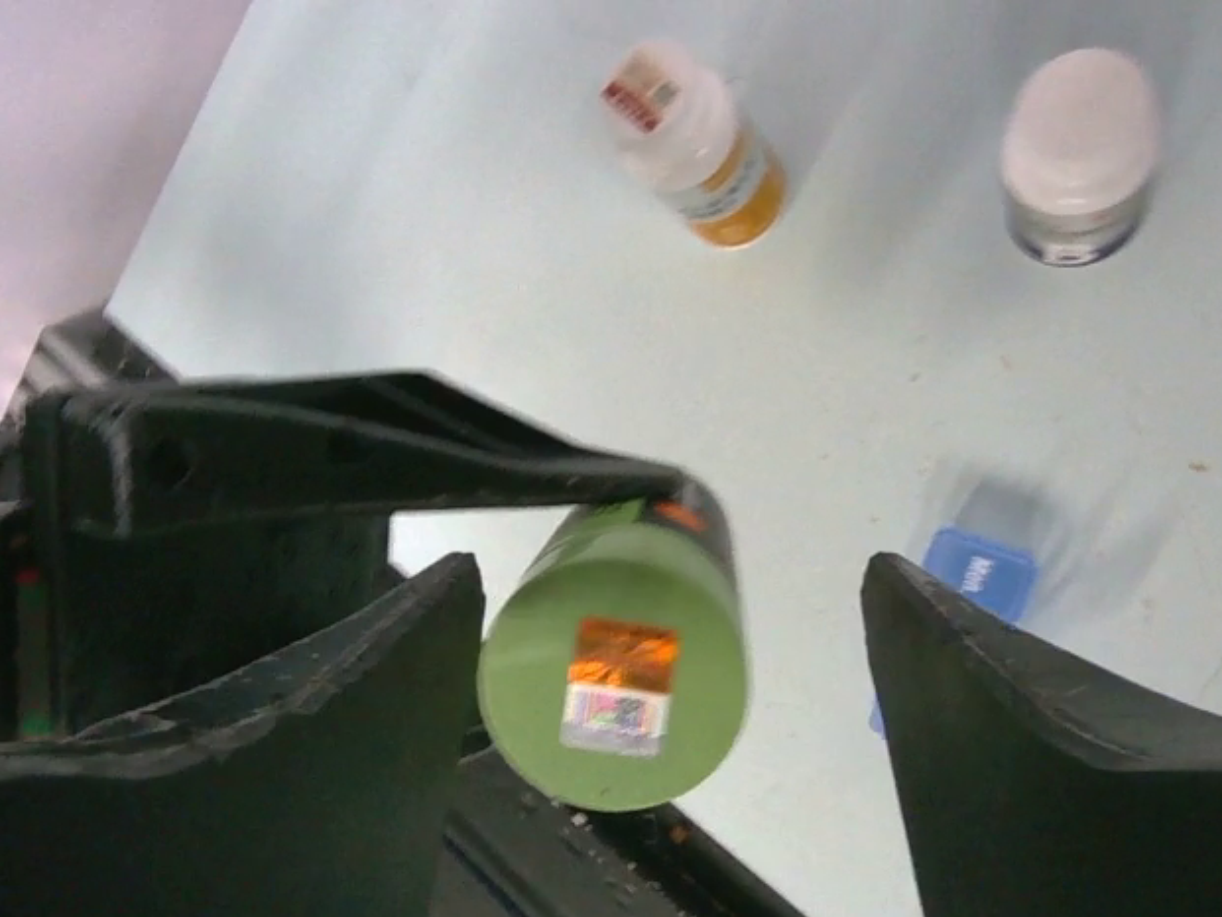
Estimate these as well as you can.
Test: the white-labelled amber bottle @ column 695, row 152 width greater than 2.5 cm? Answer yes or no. yes
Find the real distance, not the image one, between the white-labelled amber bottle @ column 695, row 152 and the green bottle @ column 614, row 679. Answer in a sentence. Between the white-labelled amber bottle @ column 695, row 152 and the green bottle @ column 614, row 679, the distance is 23.4 cm.
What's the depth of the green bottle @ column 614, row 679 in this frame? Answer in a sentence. The camera is separated from the green bottle @ column 614, row 679 by 15.0 cm.
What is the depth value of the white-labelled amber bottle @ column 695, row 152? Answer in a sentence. The depth of the white-labelled amber bottle @ column 695, row 152 is 32.1 cm.
